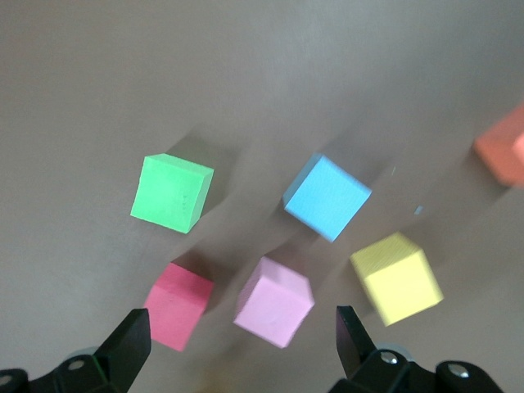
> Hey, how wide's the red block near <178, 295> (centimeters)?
Looks like 5.9 centimeters.
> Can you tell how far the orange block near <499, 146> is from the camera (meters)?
Somewhere near 0.313 meters.
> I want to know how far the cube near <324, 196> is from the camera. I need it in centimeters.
It's roughly 30.2 centimeters from the lens.
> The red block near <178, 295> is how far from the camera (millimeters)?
Roughly 331 millimeters from the viewpoint.
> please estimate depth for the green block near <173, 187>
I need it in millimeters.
About 303 millimeters.
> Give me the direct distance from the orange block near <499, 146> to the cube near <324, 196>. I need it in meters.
roughly 0.185 meters
